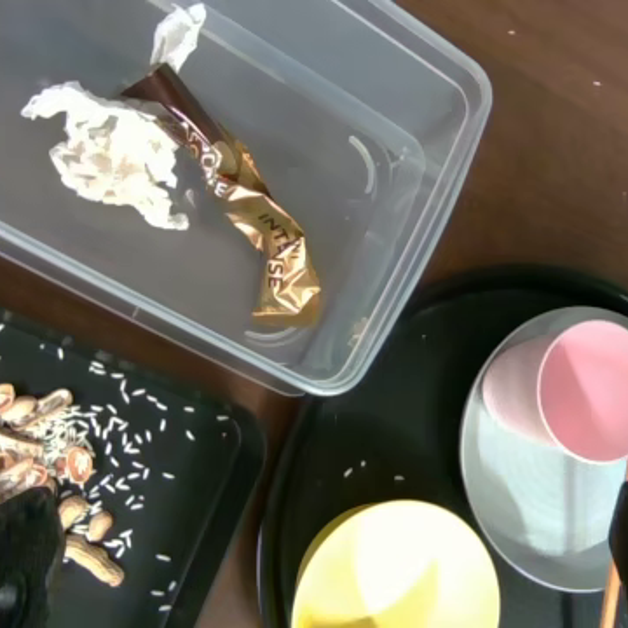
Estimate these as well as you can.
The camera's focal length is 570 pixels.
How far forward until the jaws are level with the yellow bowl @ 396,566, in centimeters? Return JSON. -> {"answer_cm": 17.5}
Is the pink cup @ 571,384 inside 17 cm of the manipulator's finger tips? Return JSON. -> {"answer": false}
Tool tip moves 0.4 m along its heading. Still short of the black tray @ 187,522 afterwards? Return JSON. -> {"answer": false}
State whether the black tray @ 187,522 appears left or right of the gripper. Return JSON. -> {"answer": "left"}
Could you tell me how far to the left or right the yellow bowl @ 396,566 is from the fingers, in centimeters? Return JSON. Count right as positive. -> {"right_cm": 3.5}
